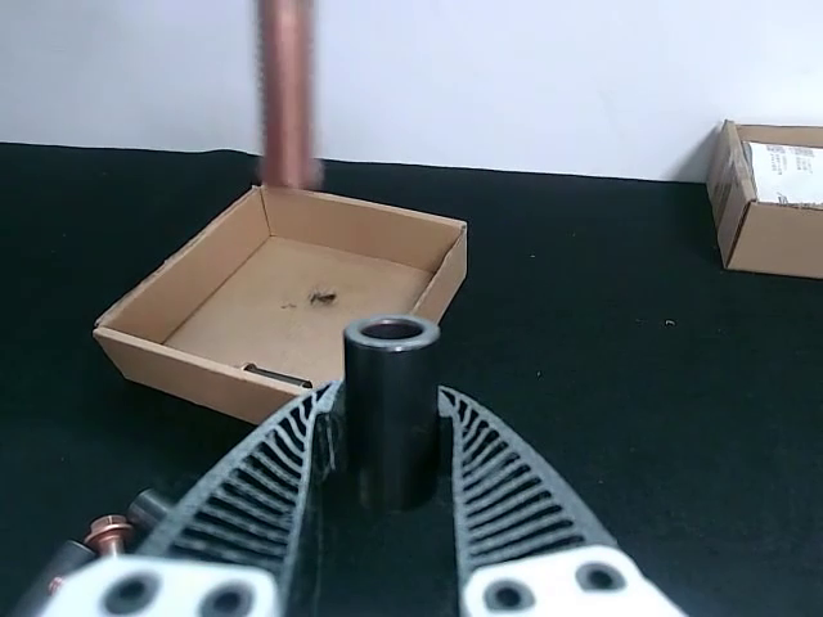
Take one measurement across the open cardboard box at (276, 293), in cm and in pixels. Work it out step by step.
True size: about 19.8 cm
Edge pixels: (126, 378), (422, 212)
Size in pixels = sqrt((422 - 126)^2 + (378 - 212)^2) = 339 px
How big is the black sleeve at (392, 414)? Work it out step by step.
True size: about 4.1 cm
Edge pixels: (392, 315), (392, 509)
Size in pixels = 509 - 315 = 194 px
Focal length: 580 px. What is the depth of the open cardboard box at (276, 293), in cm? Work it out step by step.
Depth = focal length * true size / size in pixels = 580 * 19.8 / 339 = 33.9 cm
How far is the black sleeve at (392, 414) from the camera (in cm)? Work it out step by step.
Depth = focal length * true size / size in pixels = 580 * 4.1 / 194 = 12.3 cm
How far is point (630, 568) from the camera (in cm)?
7.8
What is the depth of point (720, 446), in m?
0.281
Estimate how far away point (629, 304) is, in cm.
36.0
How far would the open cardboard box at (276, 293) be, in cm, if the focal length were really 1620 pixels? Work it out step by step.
Depth = focal length * true size / size in pixels = 1620 * 19.8 / 339 = 94.6 cm
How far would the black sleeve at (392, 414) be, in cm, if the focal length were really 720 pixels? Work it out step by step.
Depth = focal length * true size / size in pixels = 720 * 4.1 / 194 = 15.2 cm
